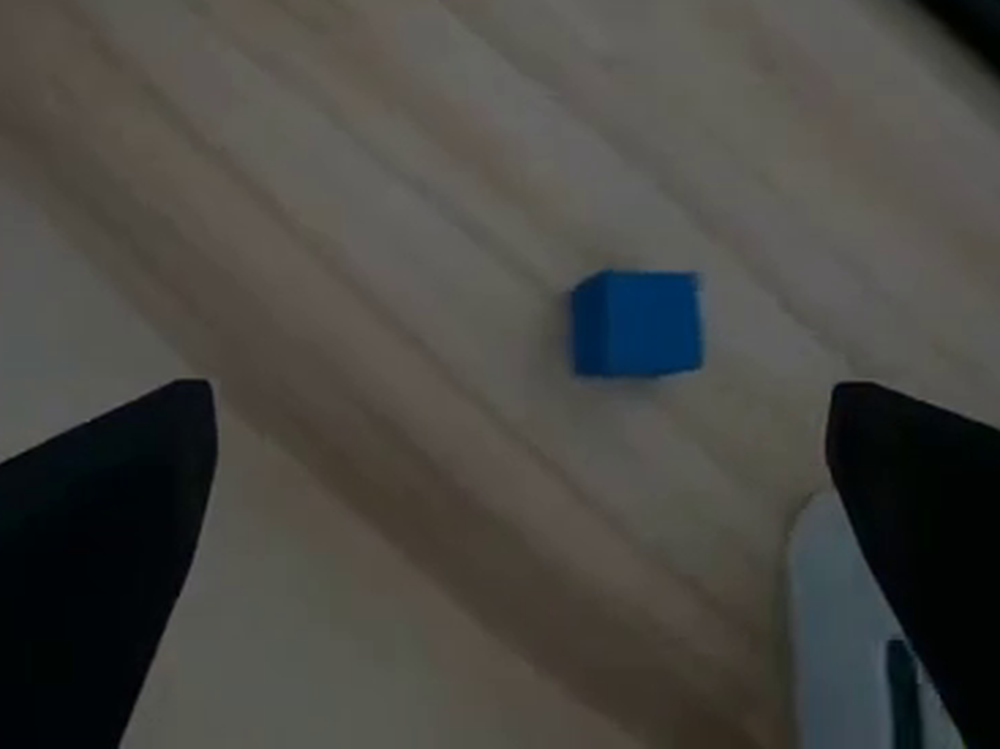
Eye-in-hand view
Do you know how far the fingertips are from the blue cube at pixel x=633, y=322? Reply in plain English. Distance from the claw tips to the blue cube at pixel x=633, y=322 is estimated at 153 millimetres.
